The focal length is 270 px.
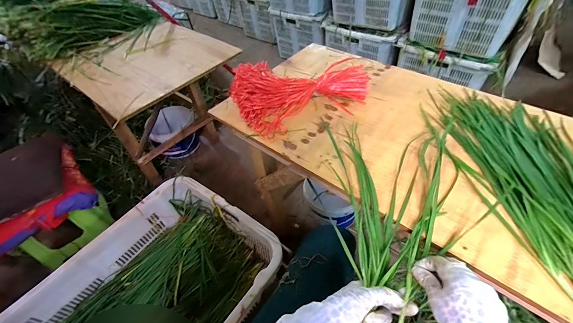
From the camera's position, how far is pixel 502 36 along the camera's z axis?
46.99 inches

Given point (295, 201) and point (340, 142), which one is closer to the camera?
point (340, 142)

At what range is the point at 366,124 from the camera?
2.015 feet

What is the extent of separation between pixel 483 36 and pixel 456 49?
0.382 ft

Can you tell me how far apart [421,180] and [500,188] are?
0.122m

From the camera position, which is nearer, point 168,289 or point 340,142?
point 340,142

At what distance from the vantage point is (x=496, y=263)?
0.395 metres

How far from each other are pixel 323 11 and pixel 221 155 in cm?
117.6

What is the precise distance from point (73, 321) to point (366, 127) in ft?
3.046

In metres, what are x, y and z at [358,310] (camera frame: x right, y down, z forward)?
(0.094, 0.193, 0.349)

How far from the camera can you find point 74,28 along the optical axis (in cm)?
106.7

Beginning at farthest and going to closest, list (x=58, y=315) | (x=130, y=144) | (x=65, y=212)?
(x=130, y=144) → (x=65, y=212) → (x=58, y=315)

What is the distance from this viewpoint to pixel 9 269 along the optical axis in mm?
990

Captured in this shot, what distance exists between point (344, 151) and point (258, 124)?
0.208 metres

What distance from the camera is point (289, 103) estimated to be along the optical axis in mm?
674

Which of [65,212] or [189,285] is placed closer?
[189,285]

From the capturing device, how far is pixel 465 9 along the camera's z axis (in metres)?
1.206

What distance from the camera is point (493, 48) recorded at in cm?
123.7

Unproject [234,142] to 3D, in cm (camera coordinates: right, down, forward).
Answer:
(-32.3, -11.4, 165.6)

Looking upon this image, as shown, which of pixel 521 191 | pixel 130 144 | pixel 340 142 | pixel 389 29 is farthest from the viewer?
pixel 389 29

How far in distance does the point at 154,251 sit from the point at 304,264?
0.568 m

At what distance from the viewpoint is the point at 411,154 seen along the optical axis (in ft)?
1.776

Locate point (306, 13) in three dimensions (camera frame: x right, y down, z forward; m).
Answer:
(0.139, -1.009, 1.829)
